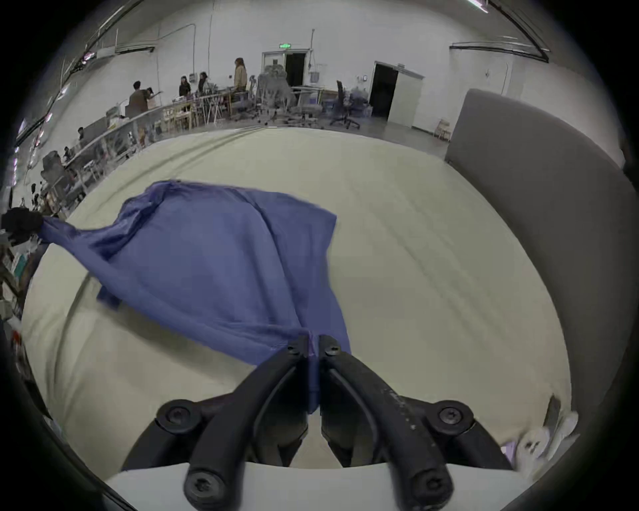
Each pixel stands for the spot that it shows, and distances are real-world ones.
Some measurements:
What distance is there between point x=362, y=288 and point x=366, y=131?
401.0 cm

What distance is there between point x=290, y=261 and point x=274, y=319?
8.4 cm

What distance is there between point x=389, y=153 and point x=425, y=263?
62.4 cm

